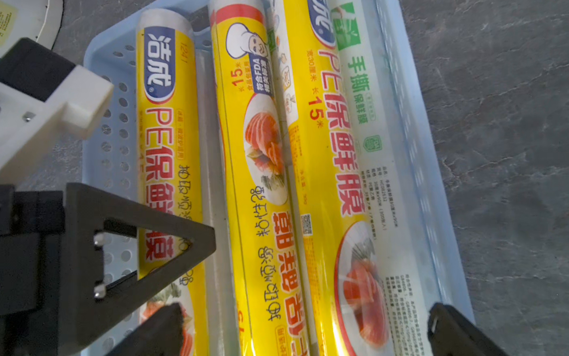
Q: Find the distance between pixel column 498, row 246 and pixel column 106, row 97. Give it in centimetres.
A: 25.5 centimetres
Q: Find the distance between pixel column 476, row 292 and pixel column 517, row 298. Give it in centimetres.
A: 2.2 centimetres
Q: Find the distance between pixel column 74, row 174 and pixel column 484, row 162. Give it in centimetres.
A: 45.1 centimetres
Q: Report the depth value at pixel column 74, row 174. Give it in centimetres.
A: 36.9 centimetres
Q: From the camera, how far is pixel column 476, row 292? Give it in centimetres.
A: 17.7 centimetres
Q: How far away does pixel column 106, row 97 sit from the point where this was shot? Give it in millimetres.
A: 153 millimetres
